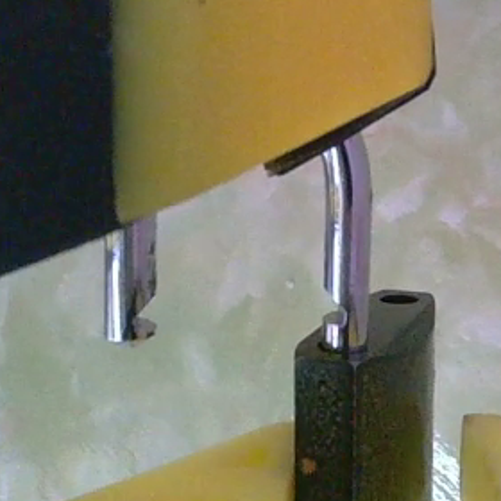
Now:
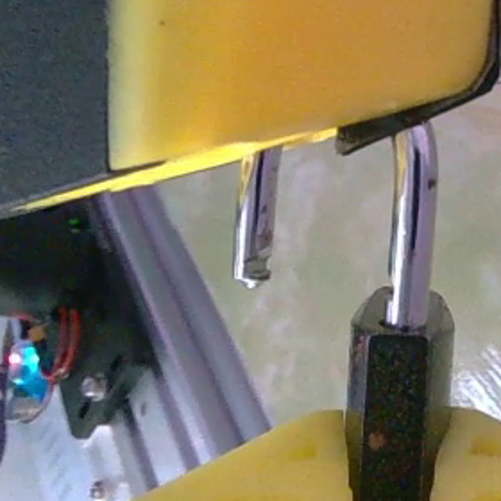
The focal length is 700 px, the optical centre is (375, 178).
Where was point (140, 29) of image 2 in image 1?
moved
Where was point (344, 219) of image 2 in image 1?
[40, 307]
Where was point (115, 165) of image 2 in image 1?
moved
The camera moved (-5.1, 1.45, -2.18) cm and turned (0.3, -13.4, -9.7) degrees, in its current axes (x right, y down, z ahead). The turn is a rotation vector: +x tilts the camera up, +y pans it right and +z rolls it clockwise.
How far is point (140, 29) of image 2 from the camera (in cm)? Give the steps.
Match in image 1: it moved, so can't triangulate
Depth ≈ 6.2 cm
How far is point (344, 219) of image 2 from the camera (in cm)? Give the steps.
Match in image 1: (40, 307)
Lens distortion: small
Without the rotation = (40, 307) rotated by (-0.3, 13.4, 9.7) degrees = (208, 260)
Shift in x = 208 − 344 = -136 px
Pixels from centre = 208 − 375 = -167 px
Depth = (focal length × move right − pixels from centre × move ahead) ÷ shift = (700 × (-5.1) − (-167) × (-2.18)) ÷ (-136) = (-3570 − 364.06) ÷ (-136) = -3934.06 ÷ (-136) = 28.9 cm
